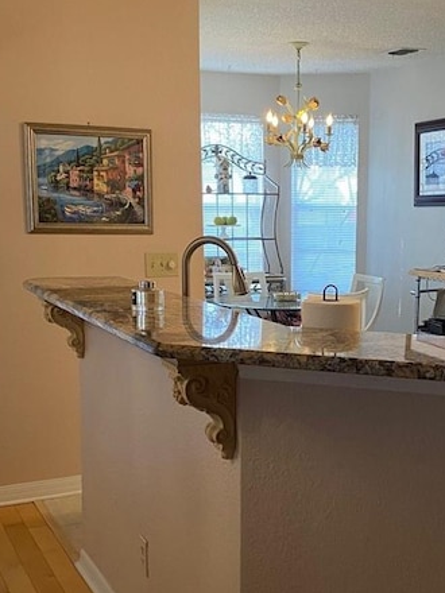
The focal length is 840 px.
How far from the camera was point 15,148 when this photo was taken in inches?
148

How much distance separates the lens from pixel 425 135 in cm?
624

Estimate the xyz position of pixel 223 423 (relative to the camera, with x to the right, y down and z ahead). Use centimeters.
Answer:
(0, 27, 174)

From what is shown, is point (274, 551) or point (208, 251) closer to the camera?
point (274, 551)

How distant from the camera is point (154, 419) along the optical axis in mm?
2344

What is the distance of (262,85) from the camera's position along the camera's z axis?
708cm

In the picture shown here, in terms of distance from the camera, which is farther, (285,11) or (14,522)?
(285,11)

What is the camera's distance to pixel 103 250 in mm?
3944

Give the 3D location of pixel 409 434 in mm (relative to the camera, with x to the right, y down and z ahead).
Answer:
(365, 269, 1595)

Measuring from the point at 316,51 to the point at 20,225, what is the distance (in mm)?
2804

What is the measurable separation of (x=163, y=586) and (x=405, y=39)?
13.2ft

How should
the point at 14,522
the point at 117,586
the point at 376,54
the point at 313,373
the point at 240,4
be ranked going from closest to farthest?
the point at 313,373
the point at 117,586
the point at 14,522
the point at 240,4
the point at 376,54

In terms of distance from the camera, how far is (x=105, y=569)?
2916 millimetres

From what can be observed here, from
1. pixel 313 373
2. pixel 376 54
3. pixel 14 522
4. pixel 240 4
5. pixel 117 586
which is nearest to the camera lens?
pixel 313 373

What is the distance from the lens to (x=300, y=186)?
713 centimetres

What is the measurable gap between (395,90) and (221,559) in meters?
5.42

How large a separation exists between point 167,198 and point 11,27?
38.5 inches

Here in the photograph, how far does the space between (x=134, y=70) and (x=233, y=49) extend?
1959 mm

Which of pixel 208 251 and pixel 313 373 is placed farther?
pixel 208 251

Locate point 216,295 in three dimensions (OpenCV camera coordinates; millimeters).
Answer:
(-38, 1, 5883)

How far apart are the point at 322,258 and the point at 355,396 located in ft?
18.4

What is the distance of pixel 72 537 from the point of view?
11.4ft

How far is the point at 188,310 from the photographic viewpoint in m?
2.14
